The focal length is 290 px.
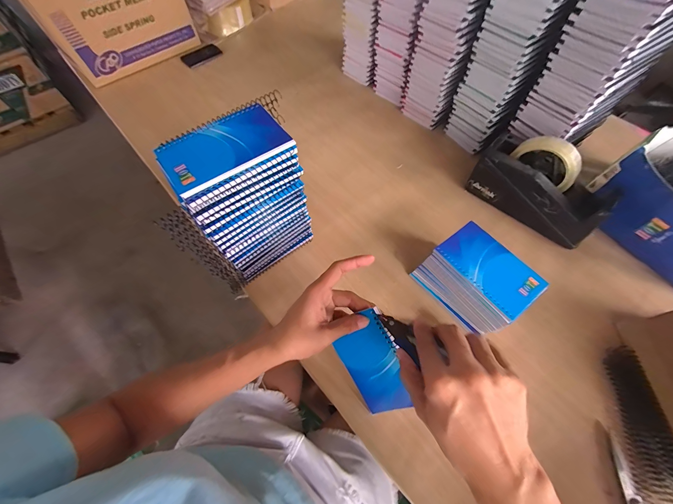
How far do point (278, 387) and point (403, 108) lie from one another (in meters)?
0.686

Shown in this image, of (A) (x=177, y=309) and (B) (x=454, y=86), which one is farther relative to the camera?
(A) (x=177, y=309)

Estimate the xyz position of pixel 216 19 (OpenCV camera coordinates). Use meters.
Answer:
(-0.390, -0.758, 0.935)

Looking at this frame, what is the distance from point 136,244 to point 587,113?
211.8 centimetres

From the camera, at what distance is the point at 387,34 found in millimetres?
623

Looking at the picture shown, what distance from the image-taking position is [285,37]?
94.4cm

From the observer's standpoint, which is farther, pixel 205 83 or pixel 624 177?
pixel 205 83

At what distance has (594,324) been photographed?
0.436 m

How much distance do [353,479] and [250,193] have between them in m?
0.474

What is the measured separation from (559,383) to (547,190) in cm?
29.0

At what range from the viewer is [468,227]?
441mm

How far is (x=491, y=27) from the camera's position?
46.8 cm

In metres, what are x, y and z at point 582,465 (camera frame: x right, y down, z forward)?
(0.299, 0.259, 0.348)

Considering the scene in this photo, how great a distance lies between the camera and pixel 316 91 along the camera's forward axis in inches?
30.10

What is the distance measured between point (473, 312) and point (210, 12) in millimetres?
1121

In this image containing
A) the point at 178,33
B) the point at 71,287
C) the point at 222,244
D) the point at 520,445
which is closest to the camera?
the point at 520,445

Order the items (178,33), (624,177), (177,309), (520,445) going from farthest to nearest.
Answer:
(177,309), (178,33), (624,177), (520,445)

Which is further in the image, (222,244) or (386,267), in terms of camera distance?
(386,267)

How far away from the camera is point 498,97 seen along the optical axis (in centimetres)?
51.5

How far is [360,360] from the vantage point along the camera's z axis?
362 mm

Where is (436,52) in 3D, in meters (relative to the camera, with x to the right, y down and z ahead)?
(0.192, -0.383, 0.551)

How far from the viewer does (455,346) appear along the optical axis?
0.243 metres

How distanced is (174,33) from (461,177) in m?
0.906
